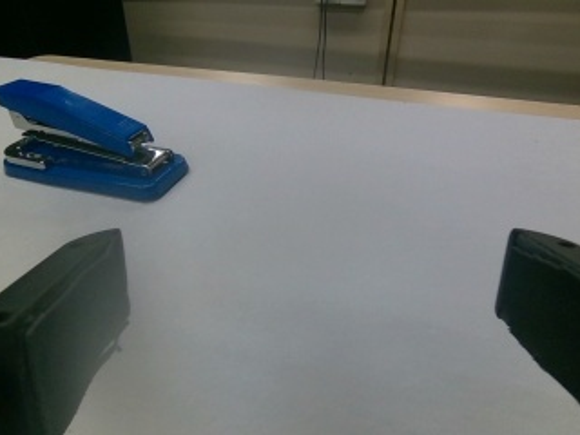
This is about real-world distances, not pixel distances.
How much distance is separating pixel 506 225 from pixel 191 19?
60.05 inches

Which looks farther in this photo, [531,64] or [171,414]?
[531,64]

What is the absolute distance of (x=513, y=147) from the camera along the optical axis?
0.299 meters

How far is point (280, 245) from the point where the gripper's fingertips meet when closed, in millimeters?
103

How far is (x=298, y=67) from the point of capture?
1.454 m

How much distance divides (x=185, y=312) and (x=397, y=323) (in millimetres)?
95

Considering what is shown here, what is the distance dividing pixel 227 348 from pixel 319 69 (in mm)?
1424

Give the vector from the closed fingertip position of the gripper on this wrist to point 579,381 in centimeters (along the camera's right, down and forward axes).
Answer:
(4.8, 2.4, -3.9)

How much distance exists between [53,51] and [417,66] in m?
1.145

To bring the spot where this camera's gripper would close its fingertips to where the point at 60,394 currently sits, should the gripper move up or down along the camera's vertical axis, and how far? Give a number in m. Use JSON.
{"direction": "down", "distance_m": 0.023}

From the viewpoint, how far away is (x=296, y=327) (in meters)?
0.172

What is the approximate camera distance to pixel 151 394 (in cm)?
14.8

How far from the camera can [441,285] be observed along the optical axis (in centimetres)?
19.2

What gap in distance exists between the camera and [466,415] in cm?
14.2

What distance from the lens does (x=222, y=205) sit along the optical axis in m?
0.245

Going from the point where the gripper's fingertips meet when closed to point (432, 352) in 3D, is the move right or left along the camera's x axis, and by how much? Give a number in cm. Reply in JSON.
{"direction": "right", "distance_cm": 5.4}

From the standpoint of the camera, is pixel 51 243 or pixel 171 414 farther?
pixel 51 243

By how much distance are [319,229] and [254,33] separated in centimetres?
138.9

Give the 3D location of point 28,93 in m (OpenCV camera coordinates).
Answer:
(-0.173, -0.082, 0.252)

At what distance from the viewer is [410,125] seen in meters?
0.334

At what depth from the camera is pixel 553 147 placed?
0.978 ft

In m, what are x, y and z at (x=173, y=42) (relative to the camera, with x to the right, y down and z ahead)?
(-0.462, -0.691, 1.531)

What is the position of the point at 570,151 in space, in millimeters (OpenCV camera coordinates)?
(204, -48, 293)

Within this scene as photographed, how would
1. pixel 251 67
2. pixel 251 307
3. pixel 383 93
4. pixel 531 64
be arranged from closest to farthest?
1. pixel 251 307
2. pixel 383 93
3. pixel 531 64
4. pixel 251 67

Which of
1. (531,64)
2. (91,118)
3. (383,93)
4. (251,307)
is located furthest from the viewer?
(531,64)

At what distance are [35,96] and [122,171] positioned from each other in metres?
0.075

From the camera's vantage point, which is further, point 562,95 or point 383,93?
point 562,95
